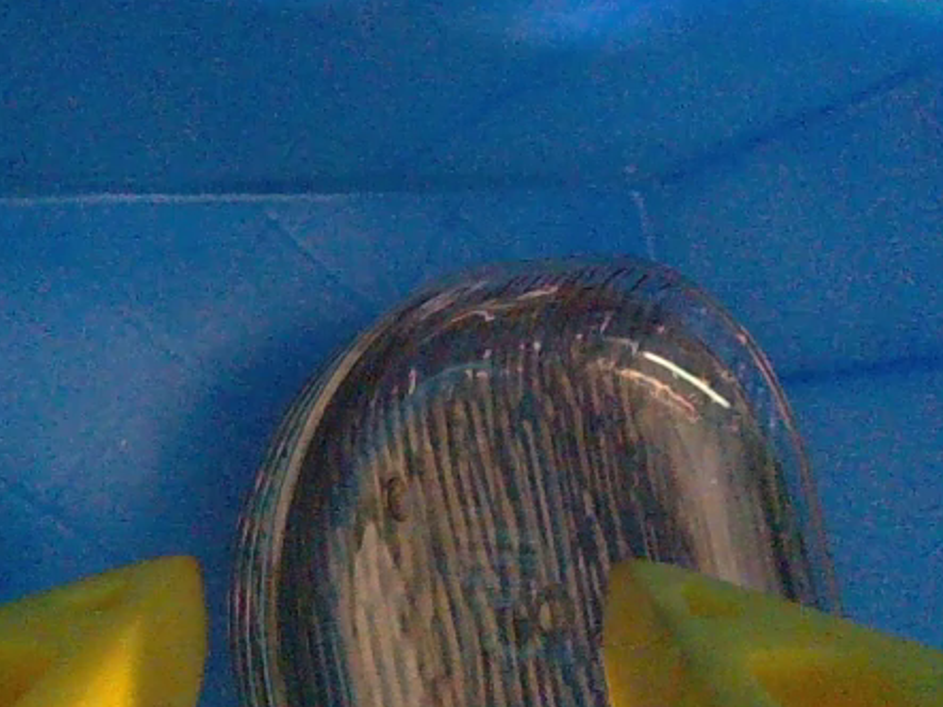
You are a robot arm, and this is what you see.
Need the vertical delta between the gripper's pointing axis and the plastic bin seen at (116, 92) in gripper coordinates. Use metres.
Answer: up 0.047m
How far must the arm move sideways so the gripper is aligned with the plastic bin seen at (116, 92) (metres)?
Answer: left 0.040m
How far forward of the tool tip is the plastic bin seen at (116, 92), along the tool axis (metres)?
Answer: 0.045m
